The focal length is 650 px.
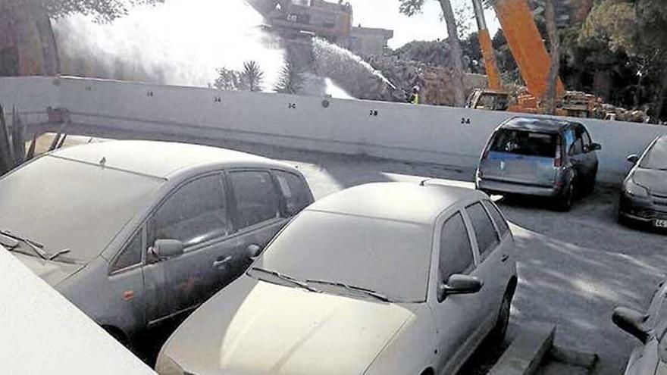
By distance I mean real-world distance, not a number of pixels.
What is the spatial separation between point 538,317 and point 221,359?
13.3 feet

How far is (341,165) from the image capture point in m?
15.1

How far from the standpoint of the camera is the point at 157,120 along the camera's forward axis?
18.1m

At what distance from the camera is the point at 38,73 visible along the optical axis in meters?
24.9

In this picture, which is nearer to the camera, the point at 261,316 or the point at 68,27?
the point at 261,316

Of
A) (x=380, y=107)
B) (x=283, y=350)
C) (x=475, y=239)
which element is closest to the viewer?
(x=283, y=350)

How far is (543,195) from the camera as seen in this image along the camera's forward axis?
11250mm

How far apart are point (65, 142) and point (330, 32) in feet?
83.0

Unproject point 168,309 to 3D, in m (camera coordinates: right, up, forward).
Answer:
(-1.26, -0.93, 4.98)

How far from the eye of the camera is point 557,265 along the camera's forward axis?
28.3ft

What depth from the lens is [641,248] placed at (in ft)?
31.3

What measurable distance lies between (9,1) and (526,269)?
18129 millimetres

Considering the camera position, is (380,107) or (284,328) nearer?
(284,328)

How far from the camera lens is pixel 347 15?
39000 millimetres

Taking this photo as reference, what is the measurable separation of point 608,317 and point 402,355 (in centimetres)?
383

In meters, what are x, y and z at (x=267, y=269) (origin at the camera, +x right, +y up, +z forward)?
(-0.50, -0.62, 4.92)

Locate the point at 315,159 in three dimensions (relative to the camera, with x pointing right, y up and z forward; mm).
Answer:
(-427, 672, 15625)

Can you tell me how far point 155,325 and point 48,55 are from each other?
21.1 metres

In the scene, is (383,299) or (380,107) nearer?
(383,299)

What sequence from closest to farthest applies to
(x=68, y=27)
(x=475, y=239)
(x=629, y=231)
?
(x=475, y=239), (x=629, y=231), (x=68, y=27)

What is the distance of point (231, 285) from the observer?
4797 mm

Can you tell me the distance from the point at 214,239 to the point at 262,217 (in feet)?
2.21

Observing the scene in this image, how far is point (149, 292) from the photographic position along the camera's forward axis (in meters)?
4.79
